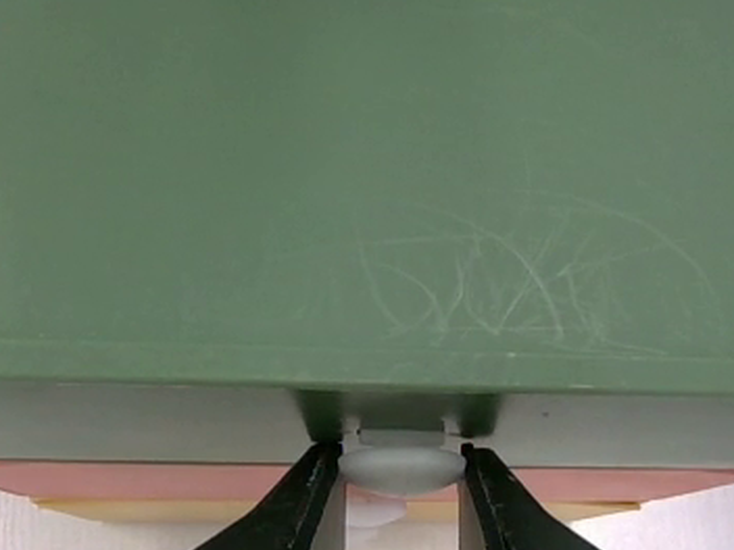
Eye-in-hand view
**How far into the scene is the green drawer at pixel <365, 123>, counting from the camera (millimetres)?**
That's 120 millimetres.

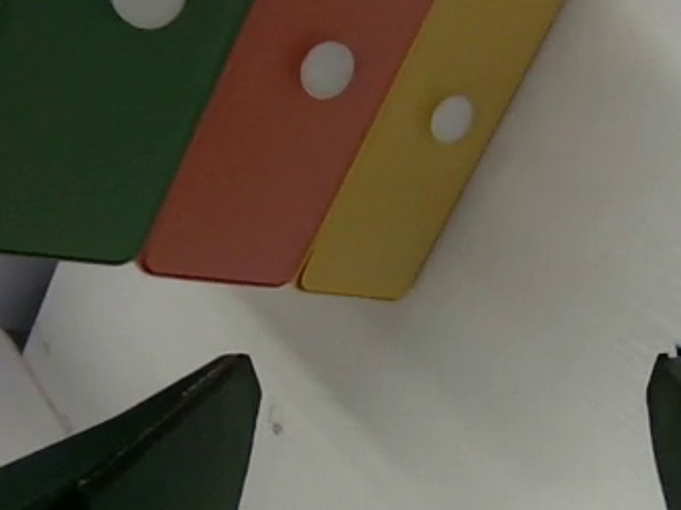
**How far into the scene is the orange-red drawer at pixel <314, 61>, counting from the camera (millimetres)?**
That's 296 millimetres.

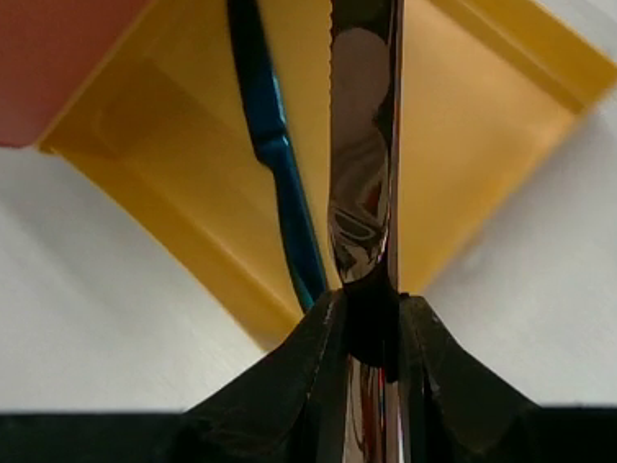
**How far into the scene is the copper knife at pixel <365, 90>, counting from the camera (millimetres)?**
That's 129 millimetres.

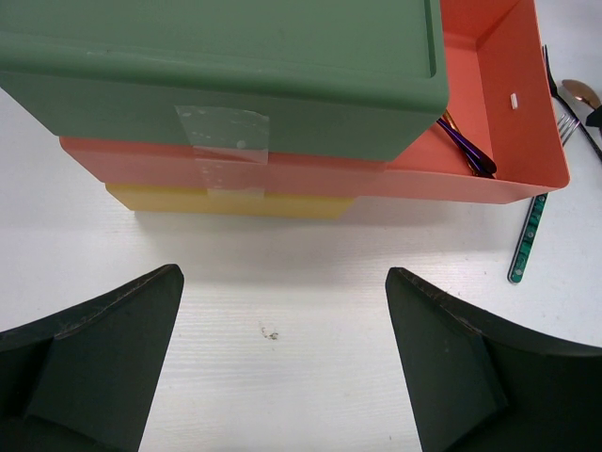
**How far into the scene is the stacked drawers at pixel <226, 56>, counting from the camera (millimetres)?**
That's 151 millimetres.

